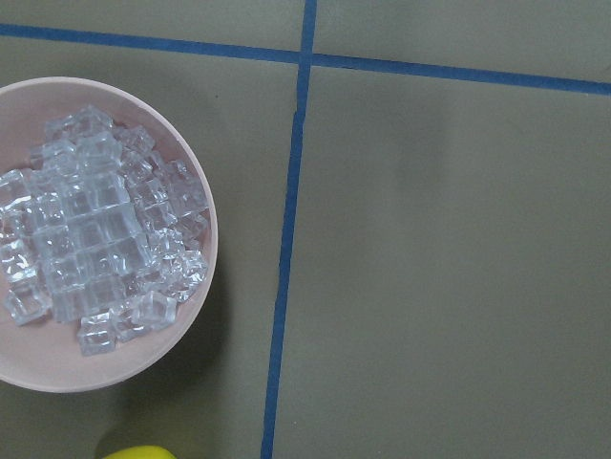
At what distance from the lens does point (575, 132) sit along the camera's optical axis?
377 millimetres

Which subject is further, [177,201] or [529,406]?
[529,406]

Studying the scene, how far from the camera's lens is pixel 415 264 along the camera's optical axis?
0.38m

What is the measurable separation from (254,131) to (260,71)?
0.167ft

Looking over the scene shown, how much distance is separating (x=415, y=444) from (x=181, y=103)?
0.36m

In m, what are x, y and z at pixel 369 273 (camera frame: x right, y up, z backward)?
(0.055, -0.039, -0.381)

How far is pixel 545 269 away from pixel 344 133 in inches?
8.26

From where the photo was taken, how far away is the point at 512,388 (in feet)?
1.26

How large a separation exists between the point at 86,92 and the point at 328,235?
0.21 m

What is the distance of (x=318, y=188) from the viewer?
378mm

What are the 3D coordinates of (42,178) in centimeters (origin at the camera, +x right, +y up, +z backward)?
(-19.1, 3.6, -31.9)

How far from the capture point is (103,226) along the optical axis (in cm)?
31.7

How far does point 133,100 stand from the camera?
27.7 centimetres

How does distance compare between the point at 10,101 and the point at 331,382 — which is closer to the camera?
the point at 10,101

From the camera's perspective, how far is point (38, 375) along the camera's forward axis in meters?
0.29

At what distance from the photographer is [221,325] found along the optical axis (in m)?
0.38

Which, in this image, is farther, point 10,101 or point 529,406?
point 529,406

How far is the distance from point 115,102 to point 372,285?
0.24m

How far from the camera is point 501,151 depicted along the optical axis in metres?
0.38

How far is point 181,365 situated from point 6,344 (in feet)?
0.43

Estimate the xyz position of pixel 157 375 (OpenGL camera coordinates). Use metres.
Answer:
(-0.130, -0.128, -0.383)
